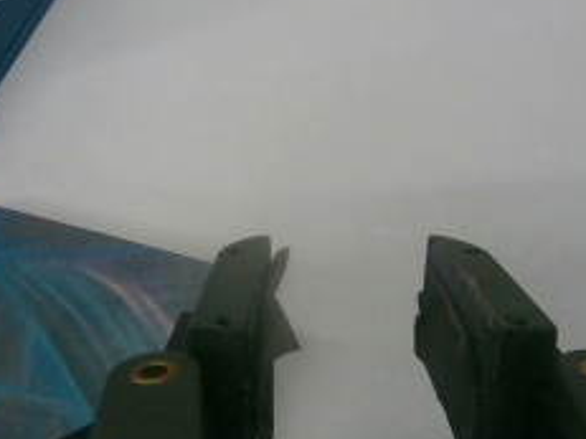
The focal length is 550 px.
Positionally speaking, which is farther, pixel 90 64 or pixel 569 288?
pixel 90 64

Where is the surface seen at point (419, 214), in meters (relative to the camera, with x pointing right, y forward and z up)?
(0.043, 0.185, 0.002)

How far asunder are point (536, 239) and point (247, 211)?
0.102 m

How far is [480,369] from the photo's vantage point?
2.91 inches

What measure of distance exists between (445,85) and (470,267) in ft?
0.490

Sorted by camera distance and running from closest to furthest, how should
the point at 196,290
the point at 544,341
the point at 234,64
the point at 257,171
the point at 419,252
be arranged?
1. the point at 544,341
2. the point at 196,290
3. the point at 419,252
4. the point at 257,171
5. the point at 234,64

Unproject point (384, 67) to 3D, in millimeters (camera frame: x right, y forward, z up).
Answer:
(39, 236, 64)

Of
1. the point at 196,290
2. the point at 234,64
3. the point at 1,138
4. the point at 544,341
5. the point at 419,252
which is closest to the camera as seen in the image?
the point at 544,341

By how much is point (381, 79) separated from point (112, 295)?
5.50 inches

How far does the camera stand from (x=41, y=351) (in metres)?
0.155

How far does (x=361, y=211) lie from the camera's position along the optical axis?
19.3 cm

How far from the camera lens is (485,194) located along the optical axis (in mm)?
182

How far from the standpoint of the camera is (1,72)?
33.8cm

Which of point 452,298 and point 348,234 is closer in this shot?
point 452,298

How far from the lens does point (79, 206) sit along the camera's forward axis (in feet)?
0.798

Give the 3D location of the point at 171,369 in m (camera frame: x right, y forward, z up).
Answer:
(-0.016, 0.071, -0.020)

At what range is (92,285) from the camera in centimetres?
16.5

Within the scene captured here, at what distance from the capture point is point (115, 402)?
0.065 m

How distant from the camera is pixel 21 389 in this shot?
0.491ft

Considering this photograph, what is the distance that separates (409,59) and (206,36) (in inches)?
4.56

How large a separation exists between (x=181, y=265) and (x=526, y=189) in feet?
0.367

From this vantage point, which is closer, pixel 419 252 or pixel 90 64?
pixel 419 252

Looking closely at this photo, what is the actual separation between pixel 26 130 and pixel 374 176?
0.648 feet
